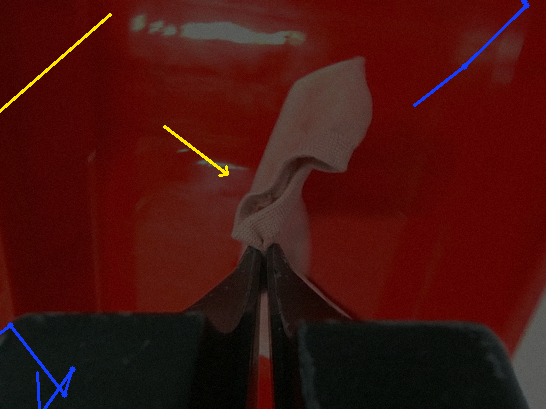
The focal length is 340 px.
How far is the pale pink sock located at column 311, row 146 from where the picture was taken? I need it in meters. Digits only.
0.144
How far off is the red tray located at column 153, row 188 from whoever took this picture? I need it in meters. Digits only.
0.231
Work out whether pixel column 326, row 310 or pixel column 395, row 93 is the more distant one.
pixel column 395, row 93
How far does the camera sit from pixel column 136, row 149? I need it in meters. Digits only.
0.222
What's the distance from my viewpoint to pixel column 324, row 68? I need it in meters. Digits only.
0.178
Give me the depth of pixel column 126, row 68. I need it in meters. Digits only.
0.203
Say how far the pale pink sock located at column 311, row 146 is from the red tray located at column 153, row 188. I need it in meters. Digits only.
0.133
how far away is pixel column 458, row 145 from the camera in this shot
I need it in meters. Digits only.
0.208
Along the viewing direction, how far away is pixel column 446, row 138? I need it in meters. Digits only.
0.207
